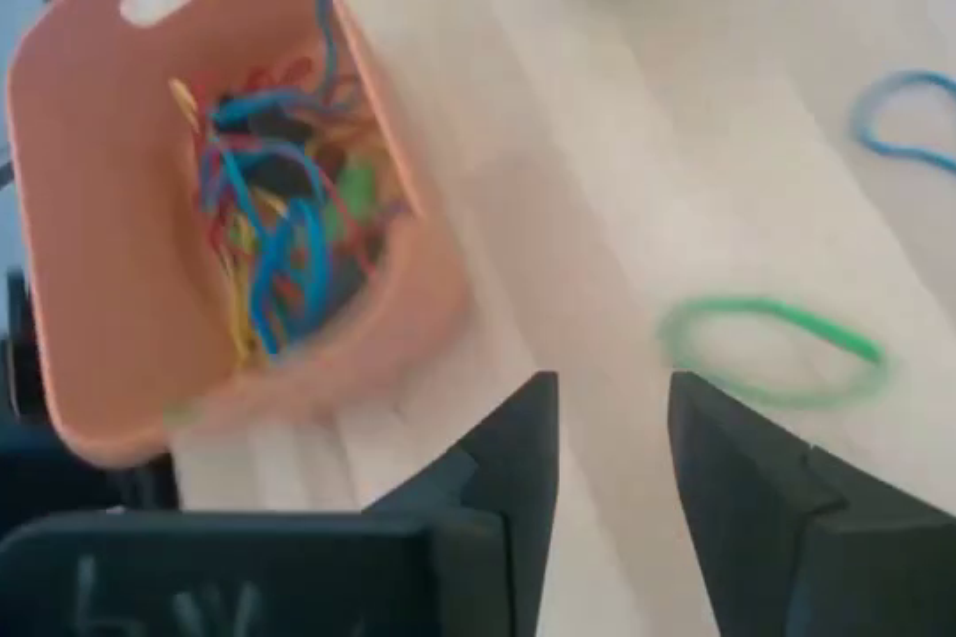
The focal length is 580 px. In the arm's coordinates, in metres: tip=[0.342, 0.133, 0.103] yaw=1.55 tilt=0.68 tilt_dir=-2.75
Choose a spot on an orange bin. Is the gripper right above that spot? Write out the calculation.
Orange bin: pixel (144, 377)
Where the gripper would land: (678, 439)
Error right in the picture ≈ -0.200 m
Error up in the picture ≈ 0.023 m
Picture right, in the arm's axes = (cos(yaw), sin(yaw)) = (cos(1.55), sin(1.55)) = (0.021, 1.000)
Picture up, in the arm's axes = (-sin(yaw), cos(yaw)) = (-1.000, 0.021)
Move = error right × picture right + error up × picture up = -0.200 × (0.021, 1.000) + 0.023 × (-1.000, 0.021) = (-0.027, -0.200) m
Target = tip + move = (0.342, 0.133) + (-0.027, -0.200) = (0.315, -0.067) m
Length of the move = √((-0.027)² + (-0.200)²) = 0.202 m
Lined up (within 0.02 m)? 0.202 ≥ 0.02, so no
